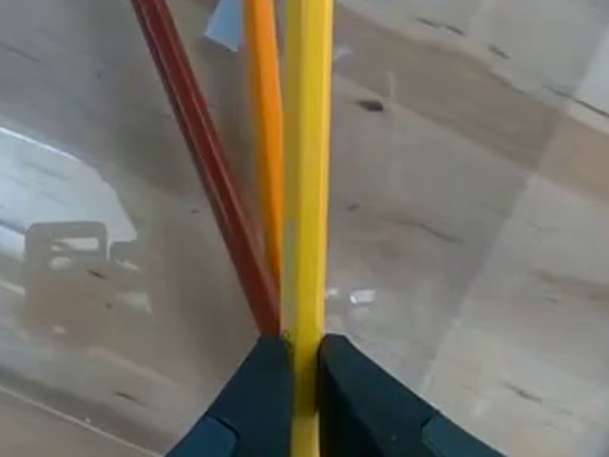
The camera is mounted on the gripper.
Prompt: Estimate the real-world distance between the spot at x=183, y=170 and the spot at x=533, y=6. Measure in cm.
Response: The distance of the spot at x=183, y=170 from the spot at x=533, y=6 is about 10.0 centimetres.

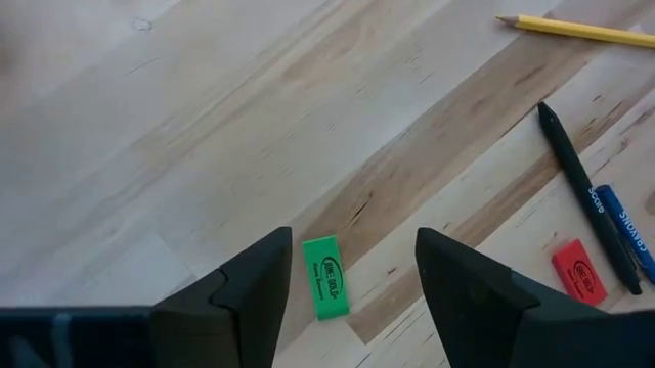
Prompt: Estimate the real-world distance between the spot at x=421, y=241 and the spot at x=43, y=113. Measure in cm.
Response: The distance of the spot at x=421, y=241 from the spot at x=43, y=113 is about 19.9 centimetres.

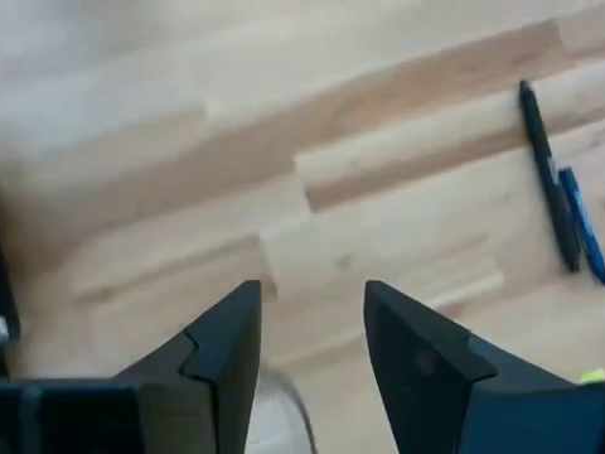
Prompt: Estimate the real-world distance between the spot at x=396, y=153 and the spot at x=5, y=193. Measure in cm.
Response: The distance of the spot at x=396, y=153 from the spot at x=5, y=193 is about 27.0 centimetres.

